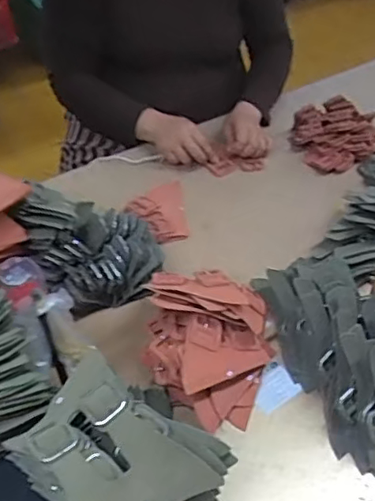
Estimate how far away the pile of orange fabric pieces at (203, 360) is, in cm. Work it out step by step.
Opposite edges: (210, 271), (211, 432)
Real span ≈ 22.6 cm
Apparent span = √((211 - 210)² + (432 - 271)²) = 161 px
Focal length ≈ 580 px
Distance = focal length × real span / apparent span = 580 × 22.6 / 161 = 81.4 cm
